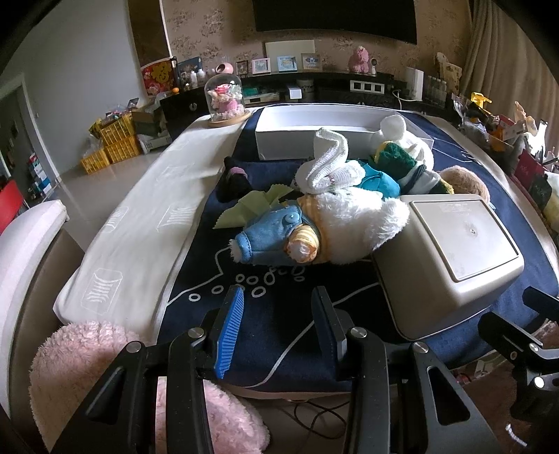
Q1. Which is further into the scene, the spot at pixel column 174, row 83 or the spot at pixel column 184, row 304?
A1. spot at pixel column 174, row 83

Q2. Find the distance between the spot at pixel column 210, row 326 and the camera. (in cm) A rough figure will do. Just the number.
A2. 8

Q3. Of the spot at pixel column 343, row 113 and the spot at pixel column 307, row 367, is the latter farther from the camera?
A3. no

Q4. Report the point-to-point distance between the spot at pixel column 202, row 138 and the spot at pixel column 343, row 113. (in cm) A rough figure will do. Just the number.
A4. 33

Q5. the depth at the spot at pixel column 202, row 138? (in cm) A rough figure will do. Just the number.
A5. 45

